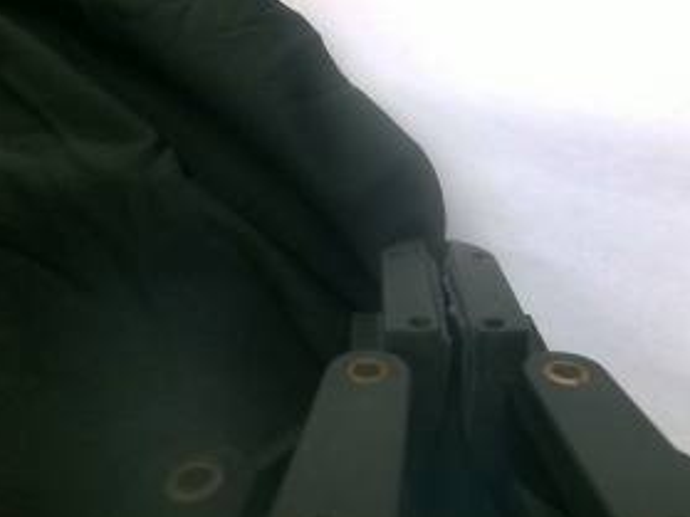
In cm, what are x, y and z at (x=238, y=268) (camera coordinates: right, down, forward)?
(-3.0, 0.3, 15.7)

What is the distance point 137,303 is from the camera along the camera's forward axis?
0.155m

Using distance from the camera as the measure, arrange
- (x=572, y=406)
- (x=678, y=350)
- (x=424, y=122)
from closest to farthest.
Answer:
(x=572, y=406)
(x=678, y=350)
(x=424, y=122)

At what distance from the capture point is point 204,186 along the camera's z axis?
0.170 metres

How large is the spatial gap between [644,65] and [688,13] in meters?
0.026

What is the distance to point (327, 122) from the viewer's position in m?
0.138

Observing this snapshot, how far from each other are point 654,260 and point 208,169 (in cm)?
13.0

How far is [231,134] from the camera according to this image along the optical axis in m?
0.165

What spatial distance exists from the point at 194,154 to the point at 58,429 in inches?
3.37

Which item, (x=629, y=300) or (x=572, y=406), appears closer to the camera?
(x=572, y=406)

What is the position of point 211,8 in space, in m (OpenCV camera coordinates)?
(-0.041, -0.078, 0.169)

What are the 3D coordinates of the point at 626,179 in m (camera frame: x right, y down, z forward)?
(0.077, -0.022, 0.140)

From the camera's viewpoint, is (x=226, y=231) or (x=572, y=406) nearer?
(x=572, y=406)

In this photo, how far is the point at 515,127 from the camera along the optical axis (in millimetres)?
155

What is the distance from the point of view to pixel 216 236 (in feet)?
0.531

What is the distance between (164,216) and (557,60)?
128 millimetres

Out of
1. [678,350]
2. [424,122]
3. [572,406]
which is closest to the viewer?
[572,406]

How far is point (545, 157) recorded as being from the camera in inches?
5.89

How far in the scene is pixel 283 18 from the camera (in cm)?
16.2

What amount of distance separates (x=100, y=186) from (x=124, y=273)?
0.094 ft

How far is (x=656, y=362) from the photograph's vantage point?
129mm

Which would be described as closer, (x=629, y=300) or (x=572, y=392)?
(x=572, y=392)

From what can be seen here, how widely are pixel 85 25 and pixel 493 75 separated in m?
0.137
